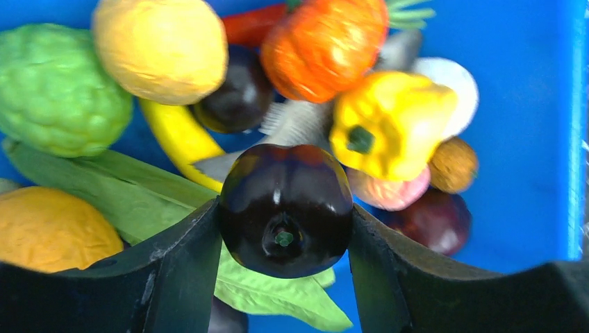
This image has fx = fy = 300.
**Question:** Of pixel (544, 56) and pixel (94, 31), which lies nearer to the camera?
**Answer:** pixel (94, 31)

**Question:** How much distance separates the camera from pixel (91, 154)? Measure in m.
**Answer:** 0.167 meters

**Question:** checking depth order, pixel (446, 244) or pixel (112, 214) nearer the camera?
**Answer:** pixel (112, 214)

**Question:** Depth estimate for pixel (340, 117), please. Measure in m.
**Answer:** 0.209 meters

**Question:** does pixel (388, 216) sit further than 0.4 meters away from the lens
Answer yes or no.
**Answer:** no

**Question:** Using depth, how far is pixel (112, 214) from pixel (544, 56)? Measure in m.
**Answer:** 0.299 meters

